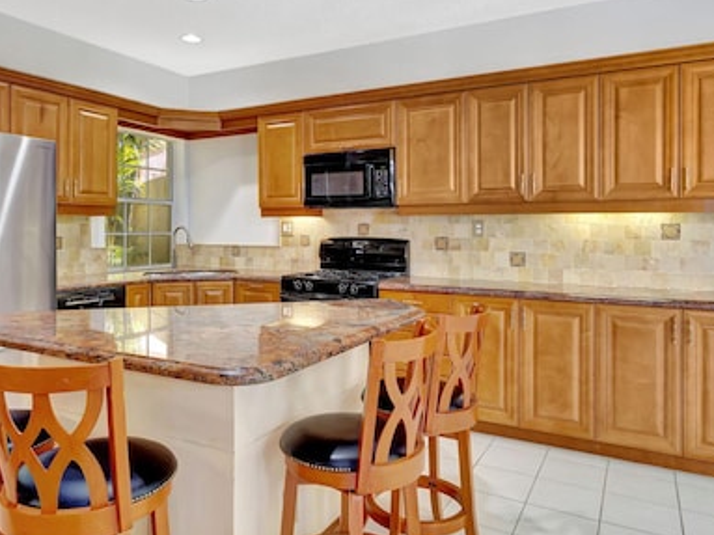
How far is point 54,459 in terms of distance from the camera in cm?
134

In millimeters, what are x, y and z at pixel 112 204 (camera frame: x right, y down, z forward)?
(-1845, -481, 4358)

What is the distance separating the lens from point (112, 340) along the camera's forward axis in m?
1.82

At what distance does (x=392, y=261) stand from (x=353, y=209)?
1.69 feet

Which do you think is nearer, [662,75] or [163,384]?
[163,384]

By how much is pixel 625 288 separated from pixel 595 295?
49 centimetres

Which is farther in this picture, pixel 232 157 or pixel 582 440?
pixel 232 157

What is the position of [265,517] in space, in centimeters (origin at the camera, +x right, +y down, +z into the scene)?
(-29, 78, 193)

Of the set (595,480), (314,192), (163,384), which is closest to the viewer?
(163,384)

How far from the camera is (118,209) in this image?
16.4ft

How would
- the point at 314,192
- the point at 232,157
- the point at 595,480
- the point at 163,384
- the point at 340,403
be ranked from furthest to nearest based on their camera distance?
1. the point at 232,157
2. the point at 314,192
3. the point at 595,480
4. the point at 340,403
5. the point at 163,384

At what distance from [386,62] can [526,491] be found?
304cm

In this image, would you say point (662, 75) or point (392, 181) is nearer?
point (662, 75)

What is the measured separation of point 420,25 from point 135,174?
9.12 ft

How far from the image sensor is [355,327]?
6.78ft

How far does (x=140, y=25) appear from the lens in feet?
13.0

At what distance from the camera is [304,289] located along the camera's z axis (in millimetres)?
4256

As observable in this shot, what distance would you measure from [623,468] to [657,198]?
1.47 m

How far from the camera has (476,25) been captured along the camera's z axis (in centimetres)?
406

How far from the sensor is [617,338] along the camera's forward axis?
3.33m

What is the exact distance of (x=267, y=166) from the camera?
15.4 ft

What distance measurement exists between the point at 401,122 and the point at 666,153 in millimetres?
1634

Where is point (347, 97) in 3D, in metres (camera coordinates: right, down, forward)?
(-0.07, -1.25, 4.27)
